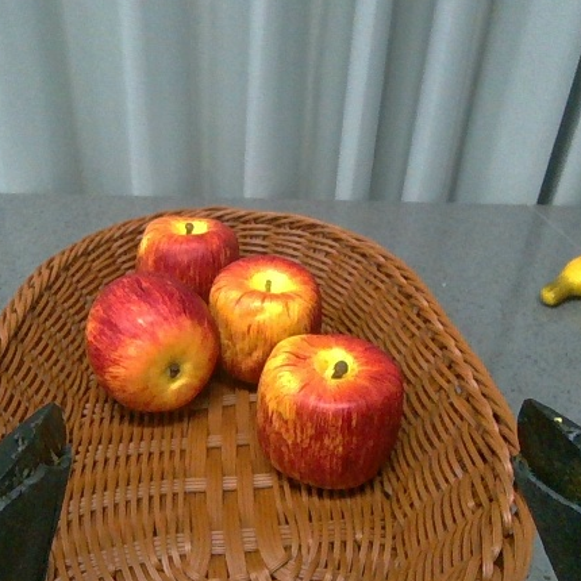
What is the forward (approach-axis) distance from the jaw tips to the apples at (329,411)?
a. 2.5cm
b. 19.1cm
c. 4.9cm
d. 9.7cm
d. 9.7cm
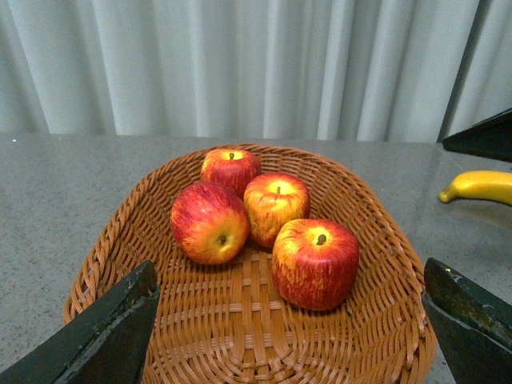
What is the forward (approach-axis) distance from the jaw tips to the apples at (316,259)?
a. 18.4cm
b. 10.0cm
b. 10.0cm
